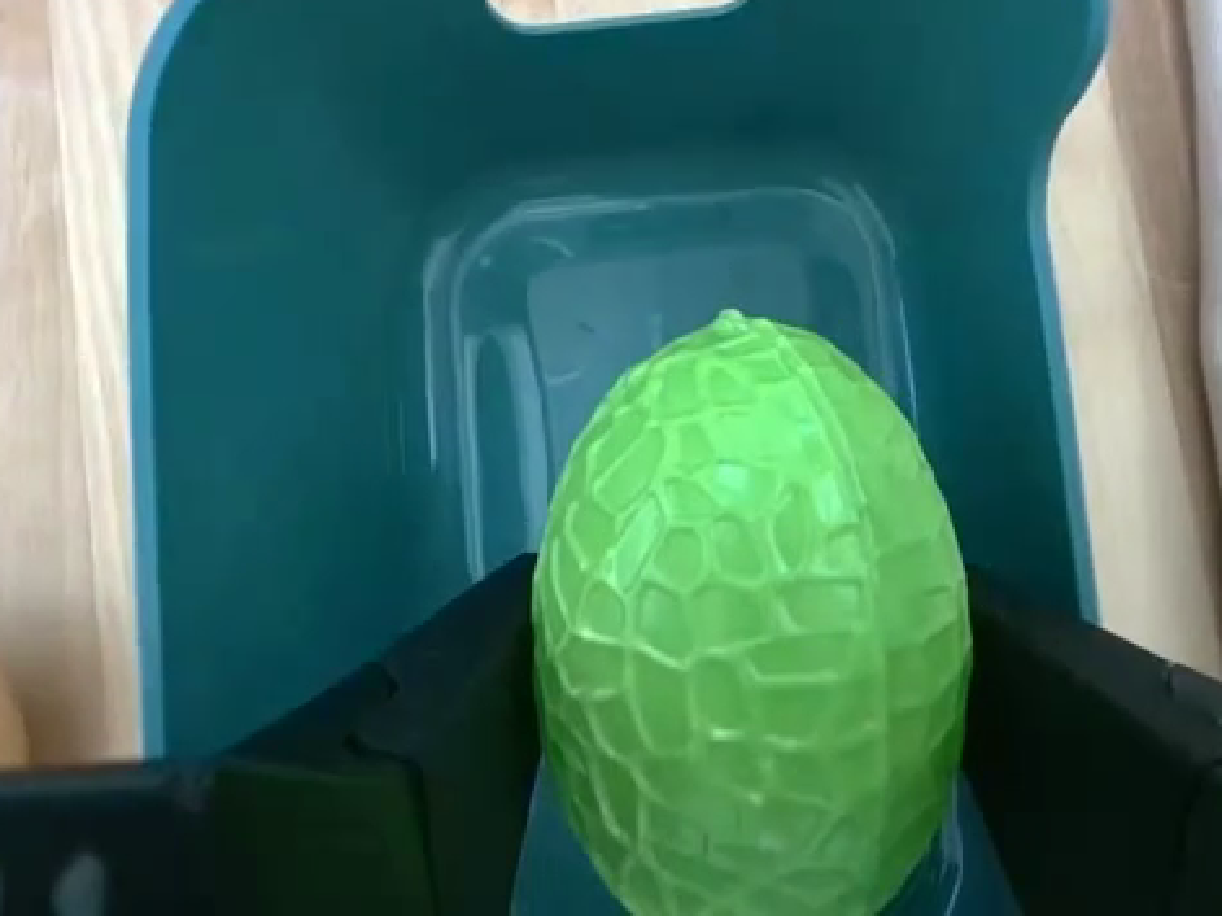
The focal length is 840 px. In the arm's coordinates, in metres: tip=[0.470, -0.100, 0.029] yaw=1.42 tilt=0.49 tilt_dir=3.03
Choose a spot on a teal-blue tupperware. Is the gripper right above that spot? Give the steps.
Teal-blue tupperware: pixel (258, 372)
Spot straight below the gripper: (756, 603)
Offset right in the picture ≈ -0.059 m
Offset up in the picture ≈ 0.027 m
Picture right, in the arm's axes = (cos(yaw), sin(yaw)) = (cos(1.42), sin(1.42)) = (0.150, 0.989)
Picture up, in the arm's axes = (-sin(yaw), cos(yaw)) = (-0.989, 0.150)
Move = offset right × picture right + offset up × picture up = -0.059 × (0.150, 0.989) + 0.027 × (-0.989, 0.150) = (-0.036, -0.054) m
Goal = tip + move = (0.470, -0.100) + (-0.036, -0.054) = (0.434, -0.154) m
Distance to move = √((-0.036)² + (-0.054)²) = 0.065 m
Lined up (within 0.02 m)? 0.065 ≥ 0.02, so no
